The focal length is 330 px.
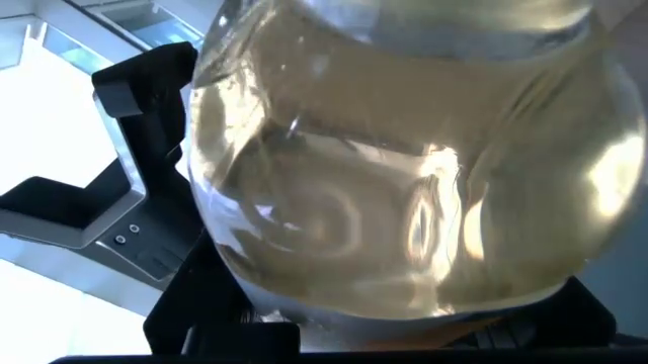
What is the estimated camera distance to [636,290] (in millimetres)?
833
